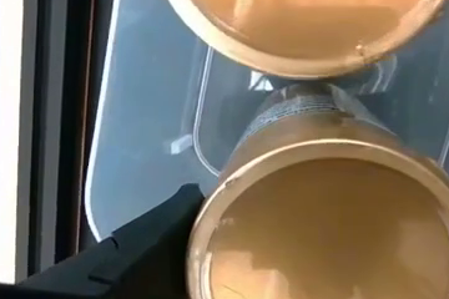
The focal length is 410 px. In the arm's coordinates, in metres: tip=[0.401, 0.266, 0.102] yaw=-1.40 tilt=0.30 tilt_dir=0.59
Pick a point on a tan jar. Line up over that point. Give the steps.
Tan jar: at (331, 243)
Going straight down, the gripper lands at: (319, 204)
Gap right in the picture ~ 0.003 m
Gap up in the picture ~ 0.000 m
Picture right, in the arm's axes = (cos(yaw), sin(yaw)) = (cos(-1.40), sin(-1.40)) = (0.170, -0.985)
Picture up, in the arm's axes = (-sin(yaw), cos(yaw)) = (0.985, 0.170)
Move = gap right * picture right + gap up * picture up = 0.003 * (0.170, -0.985) + 0.000 * (0.985, 0.170) = (0.001, -0.003) m
Goal = tip + move = (0.401, 0.266) + (0.001, -0.003) = (0.402, 0.263) m
Distance to move = sqrt(0.001**2 + (-0.003)**2) = 0.003 m
Lined up before the move (within 0.02 m)? 0.003 < 0.02, so yes
